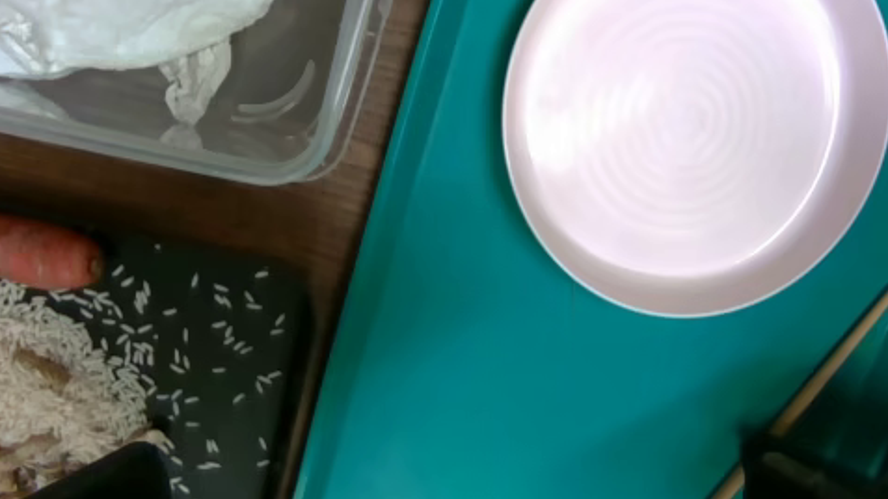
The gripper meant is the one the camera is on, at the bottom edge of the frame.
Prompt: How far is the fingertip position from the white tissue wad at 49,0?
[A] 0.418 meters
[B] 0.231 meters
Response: B

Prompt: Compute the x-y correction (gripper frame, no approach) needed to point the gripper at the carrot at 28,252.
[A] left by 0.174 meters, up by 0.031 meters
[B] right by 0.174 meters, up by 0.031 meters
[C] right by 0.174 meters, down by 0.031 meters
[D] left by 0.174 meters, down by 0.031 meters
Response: D

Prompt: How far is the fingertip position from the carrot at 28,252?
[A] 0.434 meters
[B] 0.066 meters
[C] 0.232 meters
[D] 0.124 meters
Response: C

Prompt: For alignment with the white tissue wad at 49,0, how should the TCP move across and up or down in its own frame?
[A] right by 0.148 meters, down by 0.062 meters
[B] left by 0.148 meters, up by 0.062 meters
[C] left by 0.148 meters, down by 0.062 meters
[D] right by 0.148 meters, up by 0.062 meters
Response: B

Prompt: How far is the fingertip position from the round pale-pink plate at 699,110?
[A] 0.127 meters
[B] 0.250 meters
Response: B

